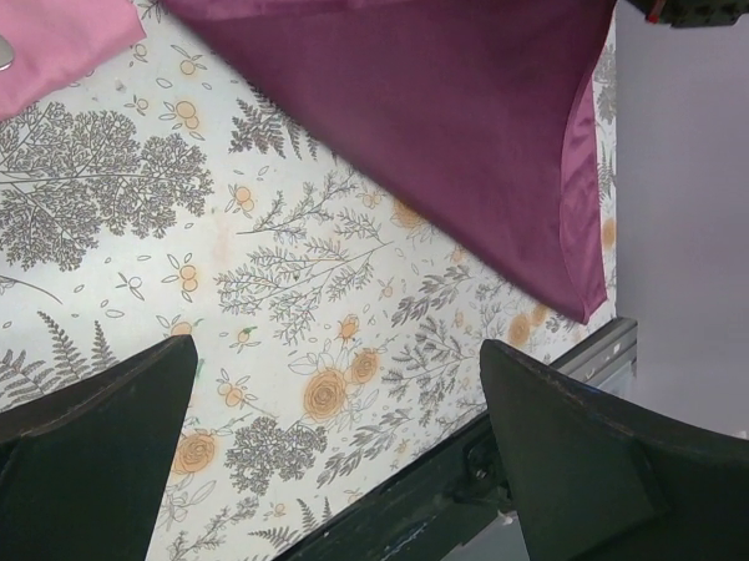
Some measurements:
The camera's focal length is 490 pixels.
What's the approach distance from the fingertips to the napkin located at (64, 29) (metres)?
Estimated 0.163 m.
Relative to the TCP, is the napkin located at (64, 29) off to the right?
No.
